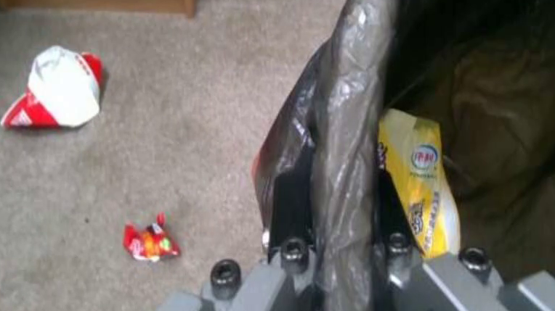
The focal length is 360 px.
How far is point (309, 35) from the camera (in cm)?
70.2
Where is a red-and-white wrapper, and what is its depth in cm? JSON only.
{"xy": [62, 96], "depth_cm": 50.5}
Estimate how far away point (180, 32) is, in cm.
68.3
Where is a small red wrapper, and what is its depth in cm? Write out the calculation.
Location: (151, 244)
Opposite edges: (126, 248), (167, 235)
Size in the image = sqrt((167 - 126)**2 + (248 - 235)**2) = 43 px
True size ~ 4.9 cm
Distance = focal length * true size / size in the image = 360 * 4.9 / 43 = 41.0 cm
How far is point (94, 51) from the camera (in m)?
0.626
